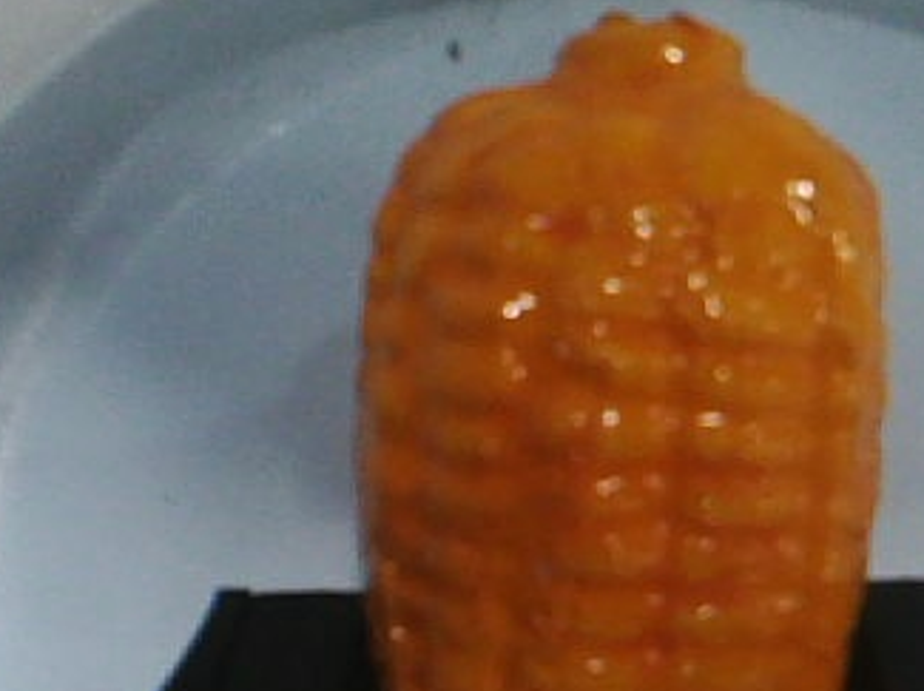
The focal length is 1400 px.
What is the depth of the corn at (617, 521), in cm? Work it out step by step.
Real size ≈ 3.8 cm
Edge pixels: (365, 521), (868, 521)
Size in pixels = 868 − 365 = 503 px
Distance from the camera = focal length × real size ÷ size in pixels = 1400 × 3.8 ÷ 503 = 10.6 cm
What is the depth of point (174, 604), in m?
0.156
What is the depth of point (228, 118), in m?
0.146
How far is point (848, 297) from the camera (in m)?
0.103
